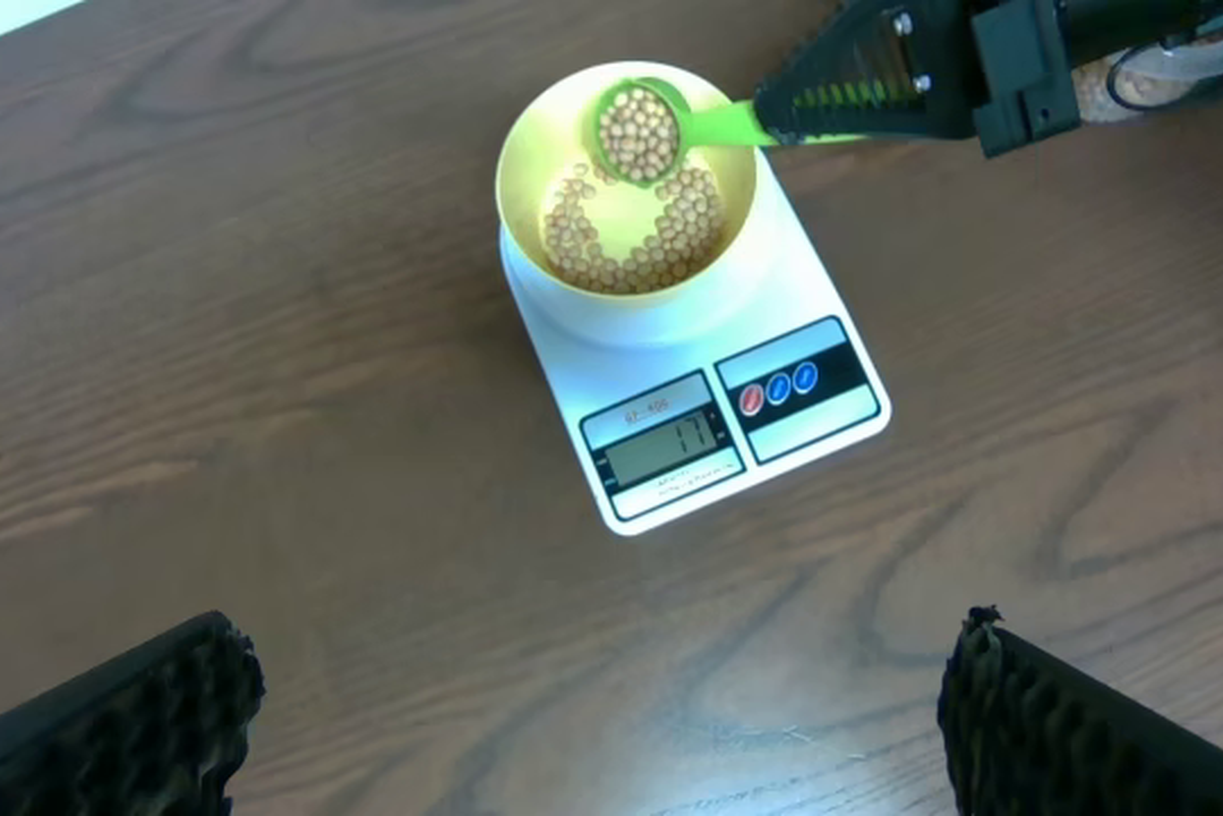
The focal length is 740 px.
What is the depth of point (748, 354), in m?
0.37
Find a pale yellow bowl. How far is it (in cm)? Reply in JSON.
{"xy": [542, 155], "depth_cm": 36.3}
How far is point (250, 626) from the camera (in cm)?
37.6
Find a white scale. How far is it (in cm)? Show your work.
Pixel: (703, 409)
Edges: (552, 390), (827, 278)
Size in the image = sqrt((827 - 552)^2 + (390 - 278)^2) = 297 px
Actual size ≈ 15.0 cm
Depth = focal length * actual size / size in the image = 740 * 15.0 / 297 = 37.4 cm
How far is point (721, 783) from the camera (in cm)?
33.9
